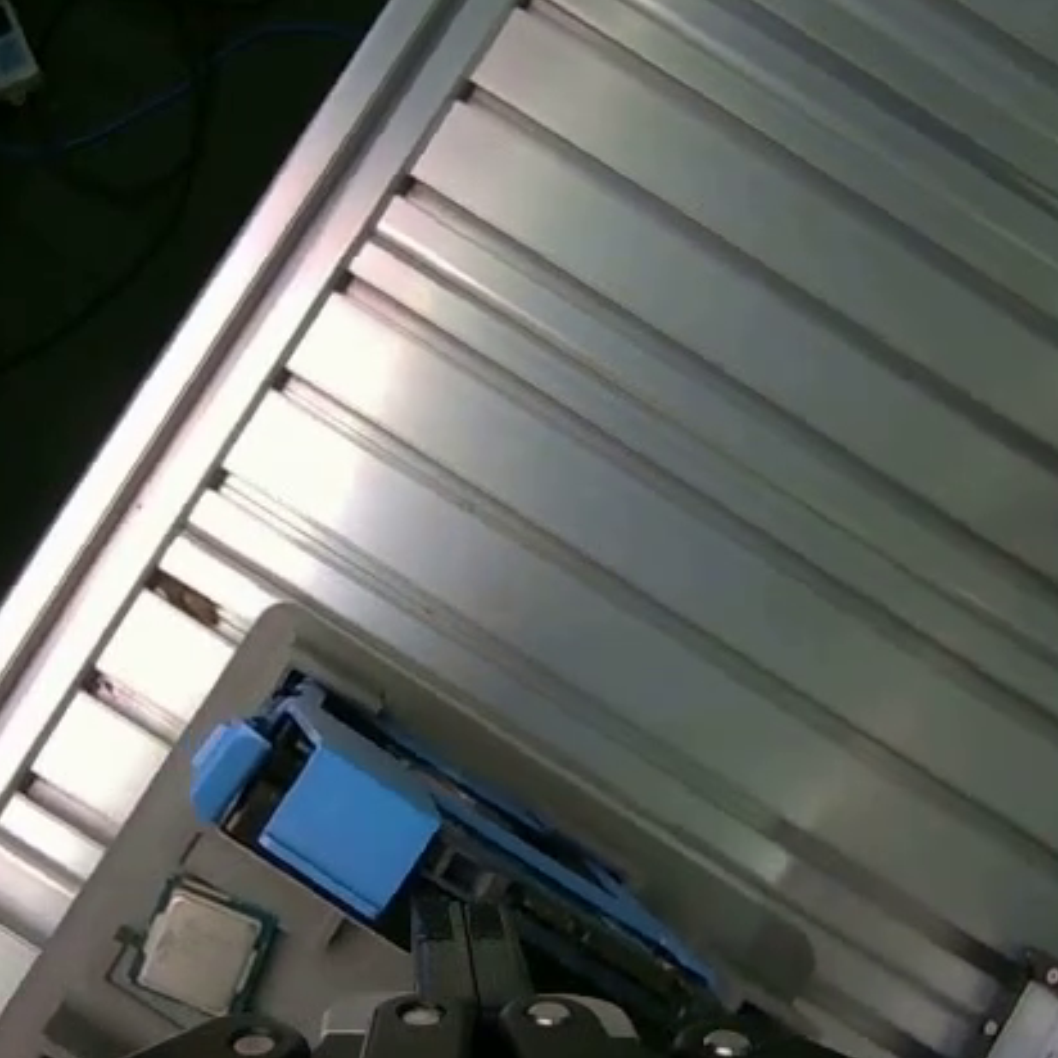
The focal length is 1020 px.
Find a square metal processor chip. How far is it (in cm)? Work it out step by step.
Pixel: (204, 943)
Edges: (150, 931), (255, 972)
Span in pixels = sqrt((255 - 150)**2 + (972 - 931)**2) = 113 px
Real span ~ 3.5 cm
Distance from the camera = focal length * real span / span in pixels = 1020 * 3.5 / 113 = 31.6 cm
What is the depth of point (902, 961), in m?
0.34
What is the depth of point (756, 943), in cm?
33.6
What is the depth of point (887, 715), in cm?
34.5
